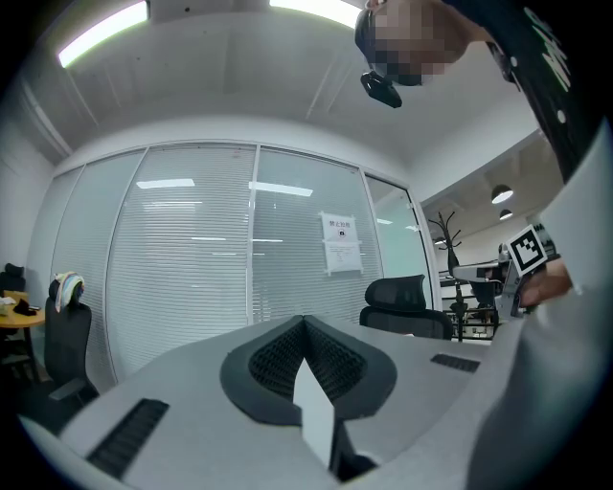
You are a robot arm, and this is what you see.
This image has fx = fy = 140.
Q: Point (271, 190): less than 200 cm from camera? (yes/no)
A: Yes.
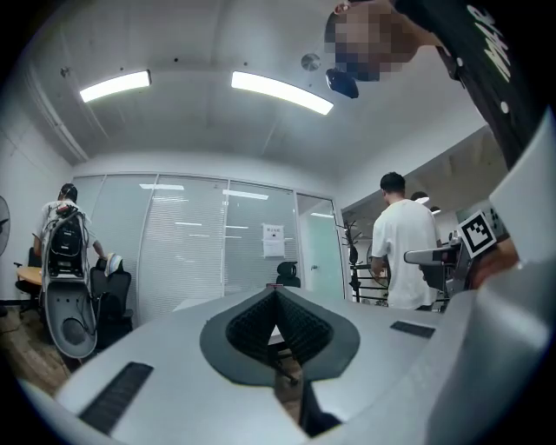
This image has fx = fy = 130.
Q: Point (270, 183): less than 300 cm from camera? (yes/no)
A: Yes.
